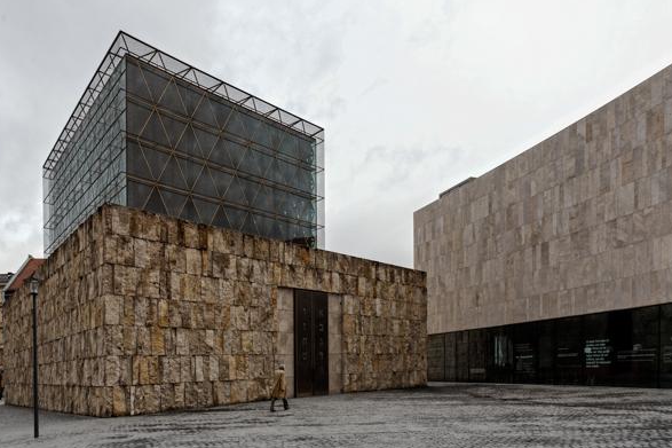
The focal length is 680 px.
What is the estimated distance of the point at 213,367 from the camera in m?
24.7

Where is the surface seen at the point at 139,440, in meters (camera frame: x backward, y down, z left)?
(-14.51, 4.64, 4.22)

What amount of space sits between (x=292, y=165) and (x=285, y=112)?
3.61 m

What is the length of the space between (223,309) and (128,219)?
5.11 metres

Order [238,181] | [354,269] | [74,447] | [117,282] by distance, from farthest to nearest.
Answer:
[238,181] > [354,269] > [117,282] > [74,447]

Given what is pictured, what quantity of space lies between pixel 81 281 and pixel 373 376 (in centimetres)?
1488

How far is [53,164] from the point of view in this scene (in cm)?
5423

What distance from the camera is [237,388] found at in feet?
83.4

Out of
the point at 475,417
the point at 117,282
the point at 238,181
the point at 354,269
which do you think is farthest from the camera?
the point at 238,181

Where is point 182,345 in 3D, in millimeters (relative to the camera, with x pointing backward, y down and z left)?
(-23843, 4273, 5402)

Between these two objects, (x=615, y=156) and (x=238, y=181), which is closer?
(x=615, y=156)

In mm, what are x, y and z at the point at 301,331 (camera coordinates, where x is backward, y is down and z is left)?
(-28878, 4589, 1465)

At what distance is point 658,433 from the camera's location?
13517mm

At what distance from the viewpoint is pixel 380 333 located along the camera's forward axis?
3354 centimetres

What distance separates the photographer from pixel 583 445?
1202 centimetres

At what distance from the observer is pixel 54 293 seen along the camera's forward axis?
2787 cm

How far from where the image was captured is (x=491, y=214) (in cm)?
4360

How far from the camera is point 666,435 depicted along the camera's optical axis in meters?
13.1

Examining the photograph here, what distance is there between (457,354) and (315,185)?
49.8 feet

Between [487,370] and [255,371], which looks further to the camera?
[487,370]

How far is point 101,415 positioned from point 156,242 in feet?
19.4

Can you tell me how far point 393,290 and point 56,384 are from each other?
16.4 m

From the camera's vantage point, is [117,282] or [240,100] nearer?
[117,282]
